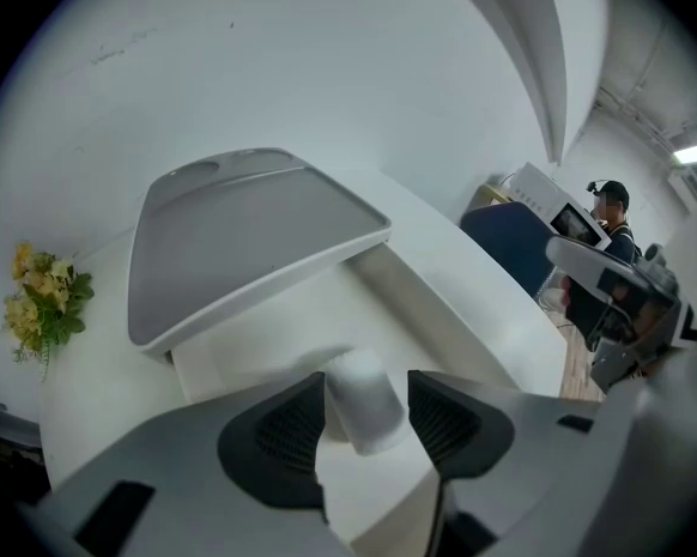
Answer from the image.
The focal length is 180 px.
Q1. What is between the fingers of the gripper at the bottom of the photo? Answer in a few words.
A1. A small white cylindrical object

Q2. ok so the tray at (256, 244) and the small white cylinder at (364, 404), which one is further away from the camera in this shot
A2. the tray

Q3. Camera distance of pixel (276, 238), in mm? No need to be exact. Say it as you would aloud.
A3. one hundred thirteen millimetres

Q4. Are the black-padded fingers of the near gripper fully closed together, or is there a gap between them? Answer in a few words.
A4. Partly open, with a gap

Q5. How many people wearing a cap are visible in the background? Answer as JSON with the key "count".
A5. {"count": 1}

